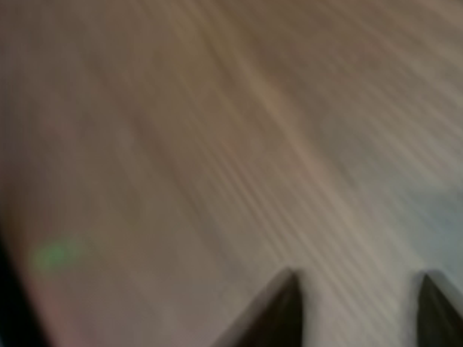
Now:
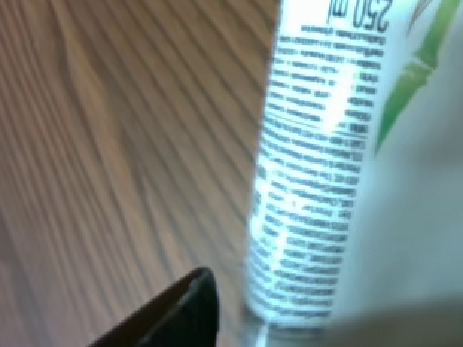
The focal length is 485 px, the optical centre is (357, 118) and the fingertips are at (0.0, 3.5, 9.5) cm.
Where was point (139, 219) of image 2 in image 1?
[358, 218]
